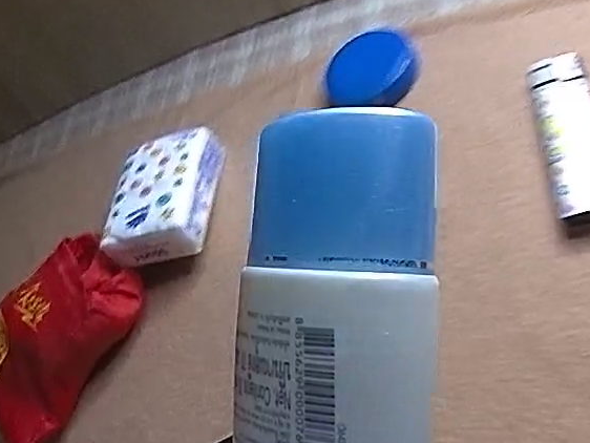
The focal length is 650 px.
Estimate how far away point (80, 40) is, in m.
0.451
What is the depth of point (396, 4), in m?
0.347
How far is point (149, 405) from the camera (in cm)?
32.2
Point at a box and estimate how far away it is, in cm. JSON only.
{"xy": [169, 178], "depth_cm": 33.3}
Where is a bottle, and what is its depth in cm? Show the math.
Position in the image: (338, 306)
Edge pixels: (235, 360), (434, 368)
Apparent size = sqrt((434 - 235)^2 + (368 - 360)^2) = 199 px
Real size: about 3.7 cm
Distance = focal length * real size / apparent size = 650 * 3.7 / 199 = 12.1 cm
